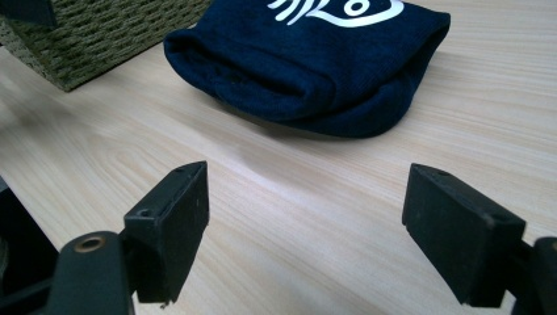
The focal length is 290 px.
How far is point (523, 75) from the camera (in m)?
0.214
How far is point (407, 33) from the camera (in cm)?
20.1
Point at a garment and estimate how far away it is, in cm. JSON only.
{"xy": [315, 64], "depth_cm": 18.6}
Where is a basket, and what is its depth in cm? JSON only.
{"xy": [107, 29], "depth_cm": 33.7}
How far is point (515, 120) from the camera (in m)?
0.185
